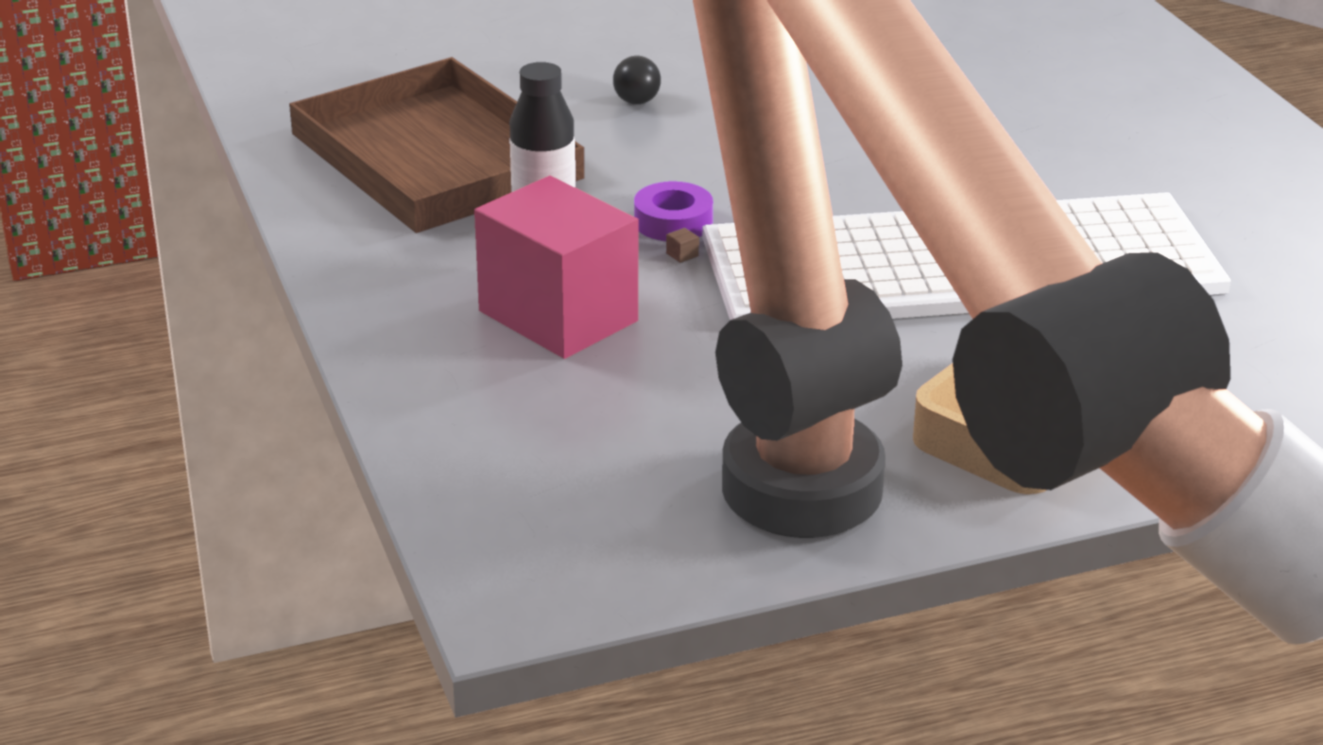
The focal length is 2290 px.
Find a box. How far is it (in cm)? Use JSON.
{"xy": [557, 266], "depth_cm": 151.8}
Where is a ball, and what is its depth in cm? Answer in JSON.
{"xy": [636, 79], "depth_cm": 185.2}
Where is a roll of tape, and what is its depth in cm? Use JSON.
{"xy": [672, 209], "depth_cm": 172.6}
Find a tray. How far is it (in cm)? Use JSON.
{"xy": [418, 140], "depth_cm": 181.7}
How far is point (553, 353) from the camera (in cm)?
156.1
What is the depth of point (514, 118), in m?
1.644
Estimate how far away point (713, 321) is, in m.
1.596
